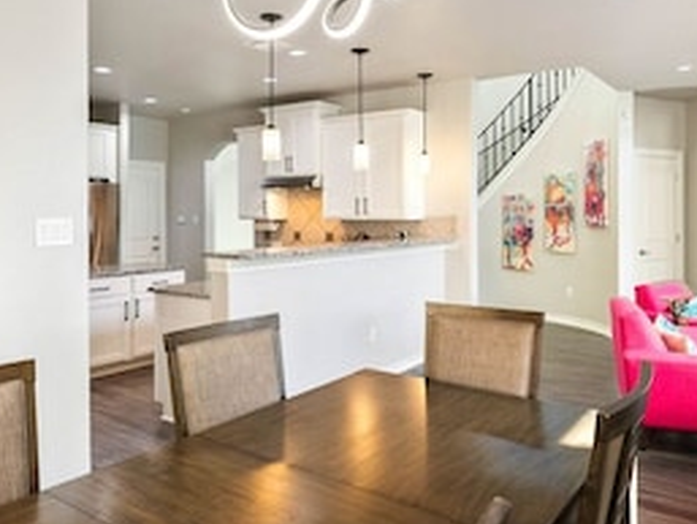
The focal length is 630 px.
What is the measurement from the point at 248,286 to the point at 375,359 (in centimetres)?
168

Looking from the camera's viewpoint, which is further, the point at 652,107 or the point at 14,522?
the point at 652,107

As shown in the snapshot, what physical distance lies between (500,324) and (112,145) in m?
5.97

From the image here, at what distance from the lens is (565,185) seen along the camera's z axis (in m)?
7.78

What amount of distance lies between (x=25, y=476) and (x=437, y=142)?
17.5 ft

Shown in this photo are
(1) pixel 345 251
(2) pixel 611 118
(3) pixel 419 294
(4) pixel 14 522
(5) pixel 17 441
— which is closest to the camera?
(4) pixel 14 522

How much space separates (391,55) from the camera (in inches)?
203

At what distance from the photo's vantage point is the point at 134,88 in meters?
6.40

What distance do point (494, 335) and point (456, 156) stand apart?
4073 millimetres

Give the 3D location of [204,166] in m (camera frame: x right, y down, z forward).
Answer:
(-1.89, -1.29, 8.15)

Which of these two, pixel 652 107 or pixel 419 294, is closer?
pixel 419 294

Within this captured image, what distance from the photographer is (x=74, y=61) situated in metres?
2.82

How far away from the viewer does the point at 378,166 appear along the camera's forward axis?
6.37 metres

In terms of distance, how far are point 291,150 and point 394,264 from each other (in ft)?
6.88

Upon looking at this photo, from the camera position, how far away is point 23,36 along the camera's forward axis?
104 inches

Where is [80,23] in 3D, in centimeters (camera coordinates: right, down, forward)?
(-125, -112, 283)

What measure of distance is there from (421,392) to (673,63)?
484cm

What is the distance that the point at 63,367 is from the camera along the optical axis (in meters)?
2.89

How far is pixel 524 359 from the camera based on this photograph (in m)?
2.38

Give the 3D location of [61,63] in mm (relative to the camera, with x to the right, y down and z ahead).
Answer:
(-1303, -909, 2774)

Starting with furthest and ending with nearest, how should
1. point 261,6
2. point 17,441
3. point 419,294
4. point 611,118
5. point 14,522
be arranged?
point 611,118 → point 419,294 → point 261,6 → point 17,441 → point 14,522

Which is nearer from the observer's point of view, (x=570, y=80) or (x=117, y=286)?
(x=117, y=286)

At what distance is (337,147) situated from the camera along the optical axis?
6.57 m
